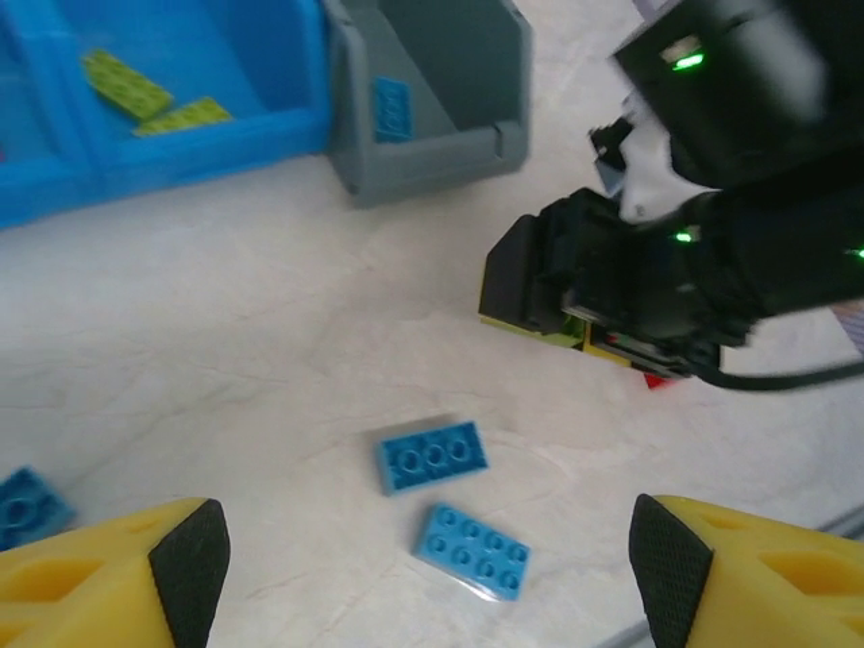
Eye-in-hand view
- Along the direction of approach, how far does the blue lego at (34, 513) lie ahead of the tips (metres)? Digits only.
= 0.114
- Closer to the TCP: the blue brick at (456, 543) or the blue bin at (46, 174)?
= blue brick
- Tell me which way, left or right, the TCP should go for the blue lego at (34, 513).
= left
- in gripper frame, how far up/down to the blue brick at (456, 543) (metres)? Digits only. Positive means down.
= 0.173
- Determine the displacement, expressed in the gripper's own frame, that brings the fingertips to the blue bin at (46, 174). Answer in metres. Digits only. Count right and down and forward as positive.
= [-0.206, -0.021, 0.225]
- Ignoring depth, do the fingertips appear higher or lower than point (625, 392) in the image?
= lower
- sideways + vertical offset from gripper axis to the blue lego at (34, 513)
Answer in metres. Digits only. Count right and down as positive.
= [-0.183, 0.114]
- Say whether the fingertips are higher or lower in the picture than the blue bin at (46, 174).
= lower
